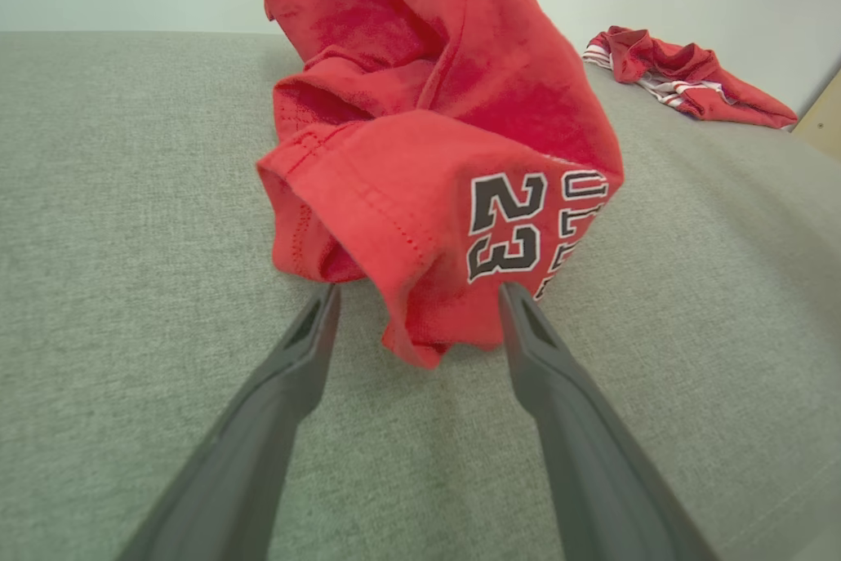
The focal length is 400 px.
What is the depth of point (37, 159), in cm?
15.6
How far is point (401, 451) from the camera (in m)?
0.12
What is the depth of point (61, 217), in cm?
14.0
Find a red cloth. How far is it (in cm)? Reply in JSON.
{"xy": [487, 145], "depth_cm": 11.3}
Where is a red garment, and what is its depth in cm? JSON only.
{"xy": [679, 72], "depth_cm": 35.7}
